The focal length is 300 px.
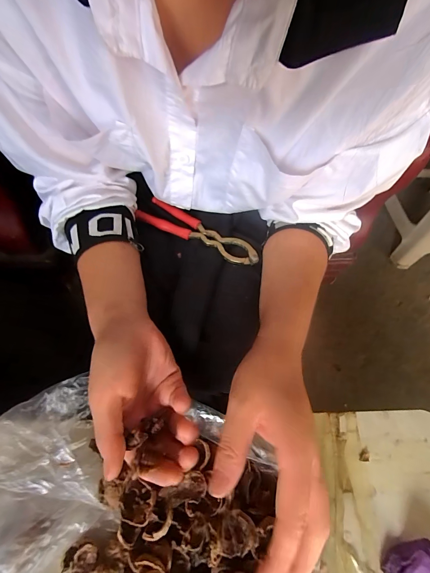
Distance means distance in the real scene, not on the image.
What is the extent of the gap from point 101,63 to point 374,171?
0.798ft

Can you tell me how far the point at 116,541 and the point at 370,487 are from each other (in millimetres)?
251

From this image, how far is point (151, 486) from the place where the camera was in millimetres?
254

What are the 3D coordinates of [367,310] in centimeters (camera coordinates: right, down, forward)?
(45.9, 7.1, 88.8)

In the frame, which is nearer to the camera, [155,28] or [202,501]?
[155,28]

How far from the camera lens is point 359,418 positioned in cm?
33.8

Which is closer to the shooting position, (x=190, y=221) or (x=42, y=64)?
(x=42, y=64)

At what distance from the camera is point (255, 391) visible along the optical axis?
213 millimetres

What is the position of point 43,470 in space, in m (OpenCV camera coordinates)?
(-0.143, 0.153, 0.247)

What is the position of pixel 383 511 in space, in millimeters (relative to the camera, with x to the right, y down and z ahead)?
(168, 224, 294)

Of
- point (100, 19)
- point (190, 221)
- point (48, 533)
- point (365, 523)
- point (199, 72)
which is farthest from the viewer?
point (190, 221)

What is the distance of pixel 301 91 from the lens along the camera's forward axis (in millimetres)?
235

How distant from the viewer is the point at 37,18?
0.190 meters

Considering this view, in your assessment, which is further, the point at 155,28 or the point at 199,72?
the point at 199,72

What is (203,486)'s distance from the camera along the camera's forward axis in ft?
0.842

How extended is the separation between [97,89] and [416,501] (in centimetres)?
48.4

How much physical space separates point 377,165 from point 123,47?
0.745ft

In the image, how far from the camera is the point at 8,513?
24.2 cm

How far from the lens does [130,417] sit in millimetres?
247

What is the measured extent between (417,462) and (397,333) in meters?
0.655

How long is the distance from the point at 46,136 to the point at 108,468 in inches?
11.71

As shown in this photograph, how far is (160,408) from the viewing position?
0.859ft

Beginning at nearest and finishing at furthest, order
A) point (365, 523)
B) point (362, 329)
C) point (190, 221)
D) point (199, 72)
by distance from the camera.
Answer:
point (199, 72), point (365, 523), point (190, 221), point (362, 329)
